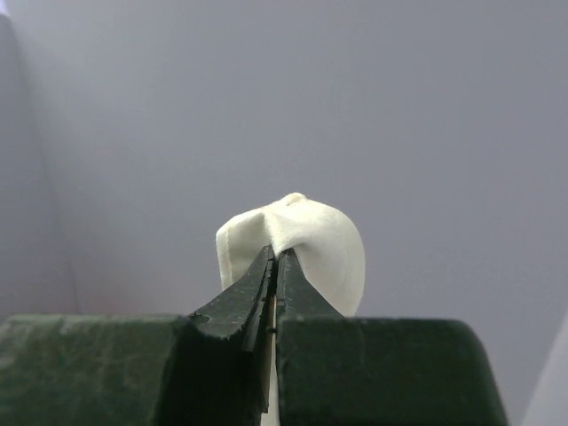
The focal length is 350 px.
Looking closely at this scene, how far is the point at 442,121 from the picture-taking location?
55.0cm

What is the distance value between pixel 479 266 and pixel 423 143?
9.38 inches

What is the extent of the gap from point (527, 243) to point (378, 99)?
1.108 feet

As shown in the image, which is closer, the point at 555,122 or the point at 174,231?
the point at 555,122

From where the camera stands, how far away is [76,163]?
890 millimetres

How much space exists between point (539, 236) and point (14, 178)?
3.705ft

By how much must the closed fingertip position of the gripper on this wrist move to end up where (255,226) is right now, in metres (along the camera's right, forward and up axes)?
(-0.010, 0.002, 0.012)

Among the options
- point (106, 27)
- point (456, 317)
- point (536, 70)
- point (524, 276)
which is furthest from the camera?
point (106, 27)

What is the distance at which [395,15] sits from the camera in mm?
526

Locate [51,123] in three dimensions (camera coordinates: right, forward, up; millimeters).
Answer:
(-609, 877, 222)

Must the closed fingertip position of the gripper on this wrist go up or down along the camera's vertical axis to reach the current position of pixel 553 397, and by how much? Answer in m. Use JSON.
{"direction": "down", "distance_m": 0.289}

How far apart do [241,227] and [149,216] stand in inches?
30.52

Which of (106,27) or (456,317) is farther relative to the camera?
(106,27)

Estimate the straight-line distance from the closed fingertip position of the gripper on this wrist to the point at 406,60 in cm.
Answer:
50.2

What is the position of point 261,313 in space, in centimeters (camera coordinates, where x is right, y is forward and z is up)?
(-0.7, 8.3, -2.4)

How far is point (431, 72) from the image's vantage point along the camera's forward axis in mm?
534

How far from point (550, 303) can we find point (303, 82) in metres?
0.562

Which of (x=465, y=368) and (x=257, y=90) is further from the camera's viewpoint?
(x=257, y=90)

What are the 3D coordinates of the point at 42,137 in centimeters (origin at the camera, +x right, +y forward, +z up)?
(-65.2, 90.5, 19.4)

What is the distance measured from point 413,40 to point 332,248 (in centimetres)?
48.7

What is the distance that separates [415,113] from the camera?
0.561m

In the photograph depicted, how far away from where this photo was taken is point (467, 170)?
0.561 m

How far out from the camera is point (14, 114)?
32.76 inches

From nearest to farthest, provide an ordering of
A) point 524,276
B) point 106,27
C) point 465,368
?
point 465,368, point 524,276, point 106,27

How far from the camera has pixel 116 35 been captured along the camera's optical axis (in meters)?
0.722

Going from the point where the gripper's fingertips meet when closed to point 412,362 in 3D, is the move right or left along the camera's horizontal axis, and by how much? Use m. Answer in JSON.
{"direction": "right", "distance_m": 0.016}

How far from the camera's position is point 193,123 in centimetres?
72.3
